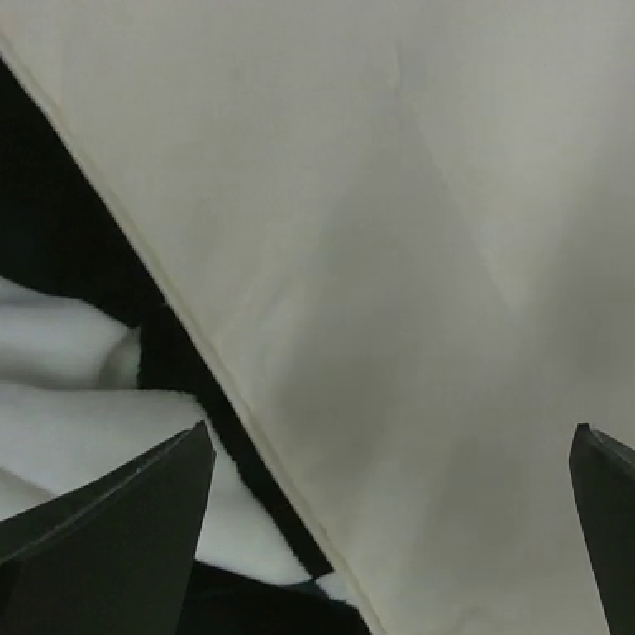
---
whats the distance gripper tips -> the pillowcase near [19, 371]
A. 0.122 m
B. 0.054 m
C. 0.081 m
A.
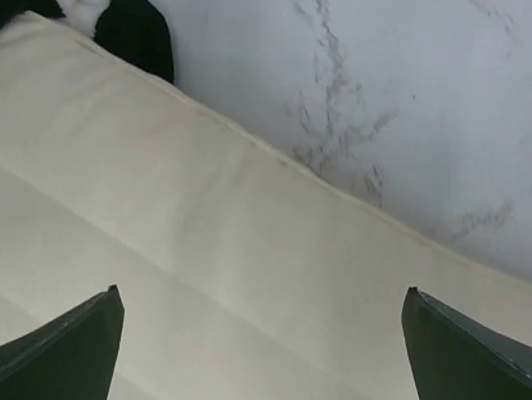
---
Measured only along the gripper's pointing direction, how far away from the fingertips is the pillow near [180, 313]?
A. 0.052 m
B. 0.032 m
A.
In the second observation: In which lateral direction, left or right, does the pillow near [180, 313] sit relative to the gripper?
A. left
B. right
A.
